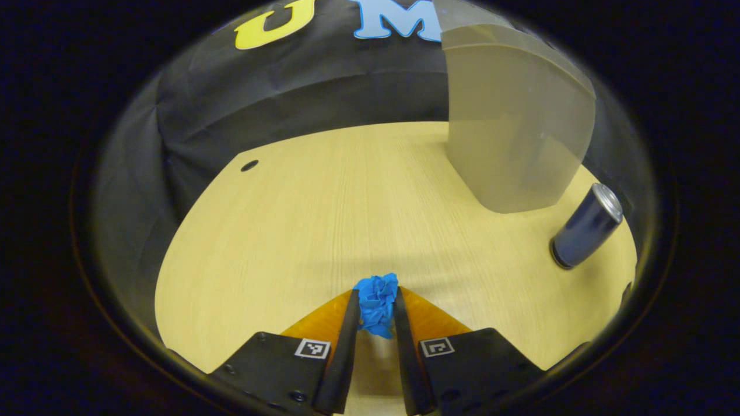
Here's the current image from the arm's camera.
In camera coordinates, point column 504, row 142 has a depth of 5.8 inches.
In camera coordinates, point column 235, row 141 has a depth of 21.5 inches.
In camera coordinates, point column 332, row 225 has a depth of 9.3 inches.
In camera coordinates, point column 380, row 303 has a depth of 4.7 inches.
